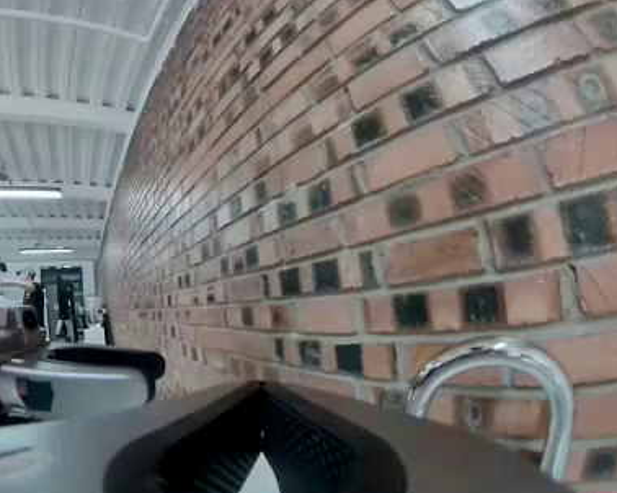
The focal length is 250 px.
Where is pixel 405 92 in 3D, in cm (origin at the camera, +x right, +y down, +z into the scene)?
(12.9, -19.6, 28.9)

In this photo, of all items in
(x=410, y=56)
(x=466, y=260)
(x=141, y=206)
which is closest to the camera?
(x=466, y=260)

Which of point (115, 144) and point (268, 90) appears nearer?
point (268, 90)

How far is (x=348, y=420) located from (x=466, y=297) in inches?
9.25

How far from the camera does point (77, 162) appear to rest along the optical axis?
84.08 inches

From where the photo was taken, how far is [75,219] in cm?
295.5

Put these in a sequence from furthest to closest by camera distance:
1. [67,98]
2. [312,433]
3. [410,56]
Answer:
1. [67,98]
2. [410,56]
3. [312,433]

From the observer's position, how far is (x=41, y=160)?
71.22 inches

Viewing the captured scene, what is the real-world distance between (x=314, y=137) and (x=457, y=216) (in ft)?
0.798

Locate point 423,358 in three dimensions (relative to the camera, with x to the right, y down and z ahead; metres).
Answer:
(0.140, 0.129, 0.271)

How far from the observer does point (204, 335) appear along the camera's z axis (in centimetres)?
63.5

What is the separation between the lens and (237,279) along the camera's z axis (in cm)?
52.3

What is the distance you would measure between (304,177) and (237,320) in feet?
1.129

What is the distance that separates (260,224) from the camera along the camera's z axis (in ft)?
1.549

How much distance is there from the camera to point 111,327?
2426 mm

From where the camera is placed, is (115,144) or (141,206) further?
(115,144)

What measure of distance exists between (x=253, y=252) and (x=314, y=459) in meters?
0.438

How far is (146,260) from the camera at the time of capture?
1.099 meters

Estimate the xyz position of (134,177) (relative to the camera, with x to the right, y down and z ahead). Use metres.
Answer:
(-1.134, -0.488, 1.366)

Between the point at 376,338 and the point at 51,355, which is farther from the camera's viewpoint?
the point at 376,338

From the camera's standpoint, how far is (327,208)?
370mm

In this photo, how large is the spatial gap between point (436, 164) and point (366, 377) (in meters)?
0.284

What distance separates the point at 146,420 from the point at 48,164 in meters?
3.706
